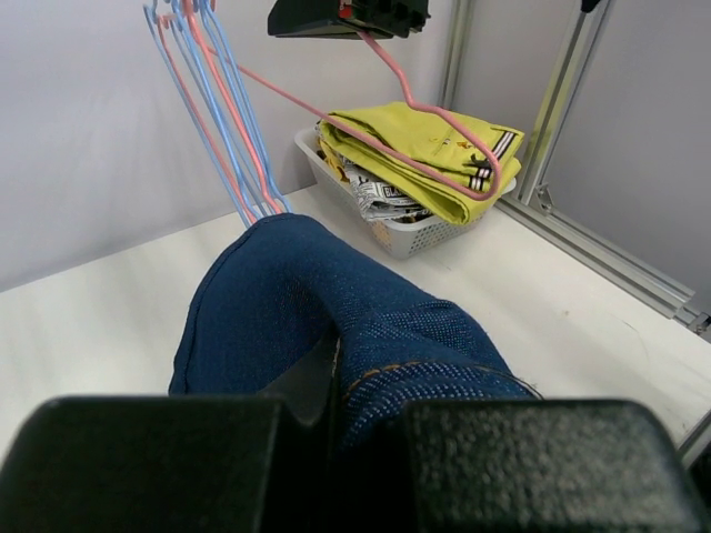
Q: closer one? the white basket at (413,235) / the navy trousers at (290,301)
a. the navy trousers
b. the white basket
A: a
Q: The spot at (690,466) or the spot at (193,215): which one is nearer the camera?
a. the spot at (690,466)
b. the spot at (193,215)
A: a
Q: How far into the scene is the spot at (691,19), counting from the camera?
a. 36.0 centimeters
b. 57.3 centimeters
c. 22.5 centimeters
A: b
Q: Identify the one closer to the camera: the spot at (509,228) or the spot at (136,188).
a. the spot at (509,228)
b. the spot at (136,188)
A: b
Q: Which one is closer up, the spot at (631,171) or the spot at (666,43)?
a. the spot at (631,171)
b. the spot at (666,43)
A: b
